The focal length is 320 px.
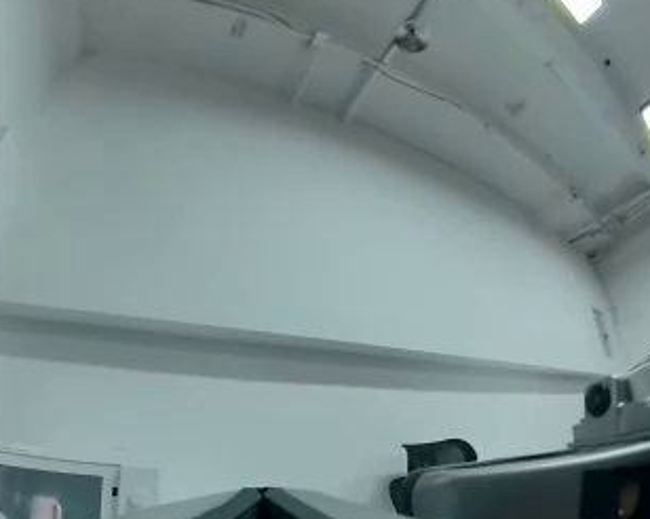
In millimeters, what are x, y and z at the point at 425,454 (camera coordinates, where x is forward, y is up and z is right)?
(1165, -791, 451)

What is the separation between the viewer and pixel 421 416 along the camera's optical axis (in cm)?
146.7

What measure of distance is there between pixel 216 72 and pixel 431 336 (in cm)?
203.8

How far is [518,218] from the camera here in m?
2.994

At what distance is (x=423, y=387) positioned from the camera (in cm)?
156.8

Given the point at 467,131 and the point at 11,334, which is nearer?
the point at 11,334

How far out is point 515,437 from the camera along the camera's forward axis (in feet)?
5.707

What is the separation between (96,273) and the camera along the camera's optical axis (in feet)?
3.101

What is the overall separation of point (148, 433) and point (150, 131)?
139.2cm

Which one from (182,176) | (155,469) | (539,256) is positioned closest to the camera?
(155,469)

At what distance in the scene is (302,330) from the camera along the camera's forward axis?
3.981 feet

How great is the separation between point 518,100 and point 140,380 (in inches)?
126.34

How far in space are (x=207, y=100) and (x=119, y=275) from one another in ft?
4.114

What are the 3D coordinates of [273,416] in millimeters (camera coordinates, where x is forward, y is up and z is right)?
(1130, -614, -192)

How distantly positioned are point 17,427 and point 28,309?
423 millimetres

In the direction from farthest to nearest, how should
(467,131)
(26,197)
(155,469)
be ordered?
1. (467,131)
2. (26,197)
3. (155,469)

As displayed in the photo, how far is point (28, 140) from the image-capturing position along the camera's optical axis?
1.085 meters

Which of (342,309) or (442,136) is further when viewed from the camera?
(442,136)

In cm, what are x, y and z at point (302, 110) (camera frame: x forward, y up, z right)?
(210.7, 99.5, -12.4)

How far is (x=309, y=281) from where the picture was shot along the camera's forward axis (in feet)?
4.455

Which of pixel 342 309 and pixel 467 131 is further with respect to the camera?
pixel 467 131

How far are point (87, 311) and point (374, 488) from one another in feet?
4.455

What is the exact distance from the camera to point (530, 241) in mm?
2895
